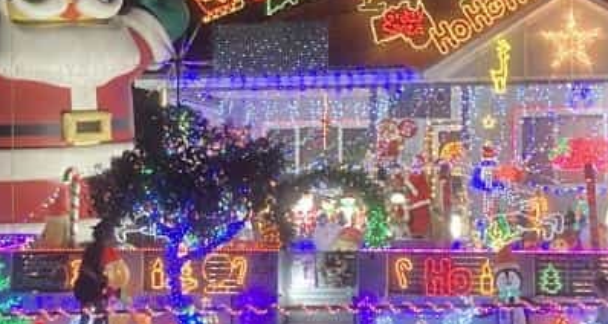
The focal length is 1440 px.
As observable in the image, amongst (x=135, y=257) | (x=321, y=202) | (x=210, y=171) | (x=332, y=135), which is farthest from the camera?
(x=332, y=135)

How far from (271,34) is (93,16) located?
5.03 m

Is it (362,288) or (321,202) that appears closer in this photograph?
(362,288)

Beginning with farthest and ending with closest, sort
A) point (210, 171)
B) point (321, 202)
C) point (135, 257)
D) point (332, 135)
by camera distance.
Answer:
point (332, 135), point (321, 202), point (135, 257), point (210, 171)

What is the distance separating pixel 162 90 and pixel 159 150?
10879 mm

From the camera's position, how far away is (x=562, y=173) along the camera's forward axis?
23895 mm

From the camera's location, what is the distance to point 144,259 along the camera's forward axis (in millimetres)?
16718

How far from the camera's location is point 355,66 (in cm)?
2383

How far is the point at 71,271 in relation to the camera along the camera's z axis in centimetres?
1673

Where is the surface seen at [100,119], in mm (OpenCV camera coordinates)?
(-2842, -586, 20138)

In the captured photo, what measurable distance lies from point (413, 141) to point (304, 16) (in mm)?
2860

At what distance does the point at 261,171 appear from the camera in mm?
14054

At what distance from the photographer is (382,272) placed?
1615 cm

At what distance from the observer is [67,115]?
65.2 feet

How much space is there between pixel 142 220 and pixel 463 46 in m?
9.91

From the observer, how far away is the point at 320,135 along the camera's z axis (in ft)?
81.9

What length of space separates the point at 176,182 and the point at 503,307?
4222 millimetres

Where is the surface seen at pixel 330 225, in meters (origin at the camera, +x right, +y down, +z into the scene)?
(0.39, 0.92, 21.06)

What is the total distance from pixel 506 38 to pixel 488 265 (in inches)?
292

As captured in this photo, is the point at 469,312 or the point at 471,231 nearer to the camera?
the point at 469,312

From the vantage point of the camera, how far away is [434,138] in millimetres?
24344

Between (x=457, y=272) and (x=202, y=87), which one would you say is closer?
(x=457, y=272)

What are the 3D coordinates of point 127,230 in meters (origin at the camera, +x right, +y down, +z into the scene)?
(-2.17, 0.83, 17.79)
